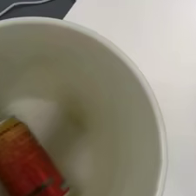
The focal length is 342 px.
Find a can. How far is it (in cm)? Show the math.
Pixel: (26, 170)
Edge pixels: (1, 183), (46, 153)
Span in the image = √((46 − 1)² + (183 − 153)²) = 54 px
Physical span ≈ 5.6 cm
Distance = focal length × physical span / span in the image = 342 × 5.6 / 54 = 35.5 cm
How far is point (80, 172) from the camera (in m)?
0.424
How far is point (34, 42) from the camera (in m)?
0.315
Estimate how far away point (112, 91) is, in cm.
32.7
